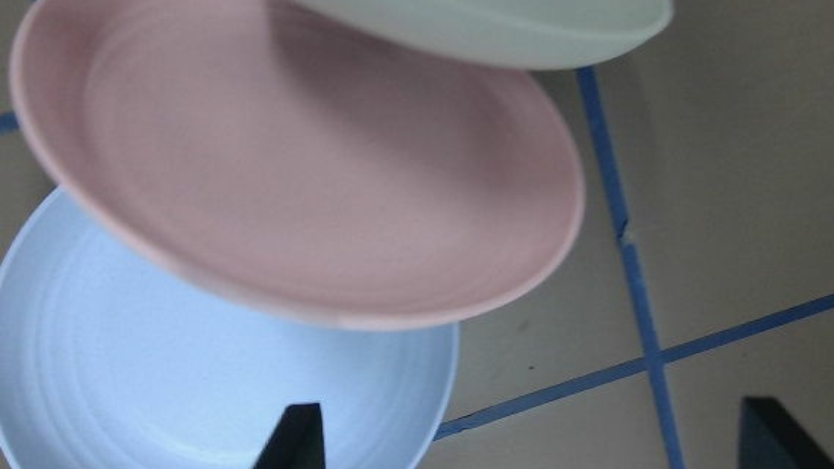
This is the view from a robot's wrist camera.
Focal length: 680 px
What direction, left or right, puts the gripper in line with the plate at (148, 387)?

Left.

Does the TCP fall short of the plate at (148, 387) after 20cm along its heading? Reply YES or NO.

NO.

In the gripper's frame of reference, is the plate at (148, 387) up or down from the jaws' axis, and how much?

Down: 5.4cm.

